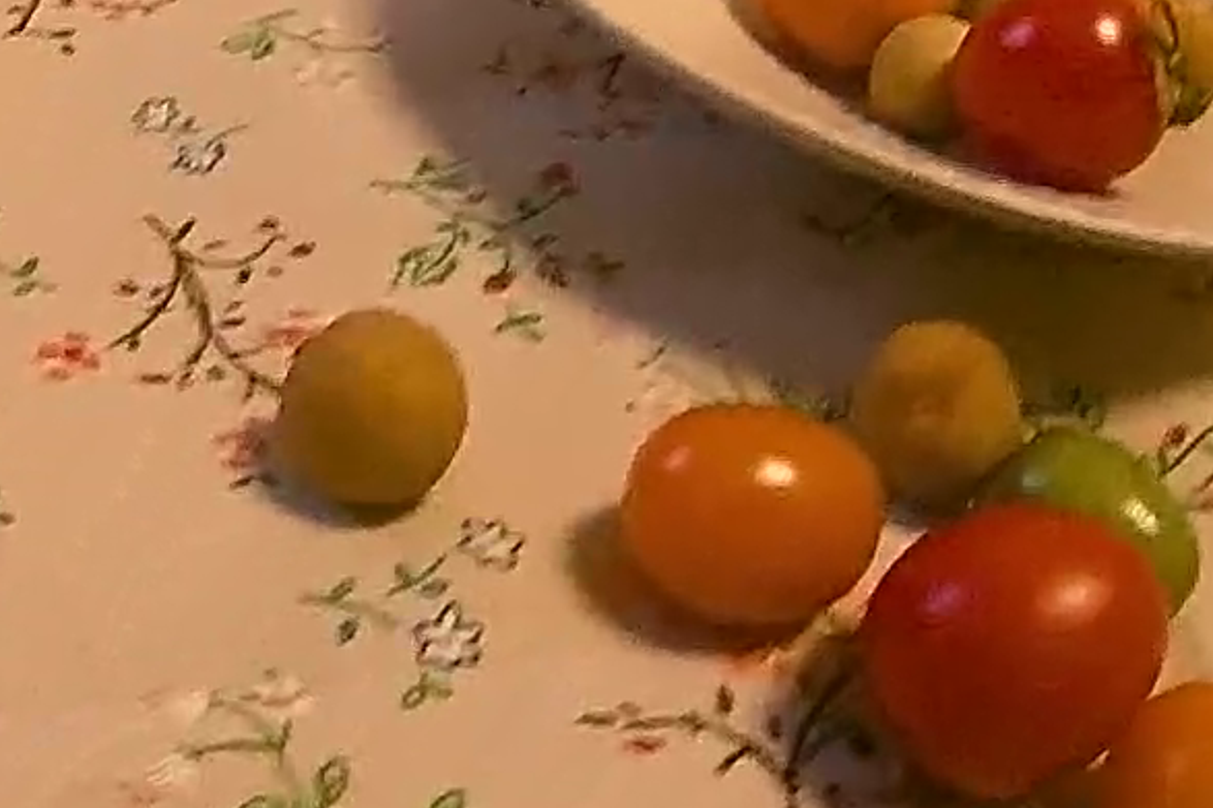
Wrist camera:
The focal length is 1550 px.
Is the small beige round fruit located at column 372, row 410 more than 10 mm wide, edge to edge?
Yes.

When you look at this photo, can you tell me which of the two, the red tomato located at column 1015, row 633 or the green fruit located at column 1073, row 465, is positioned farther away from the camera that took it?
The green fruit.

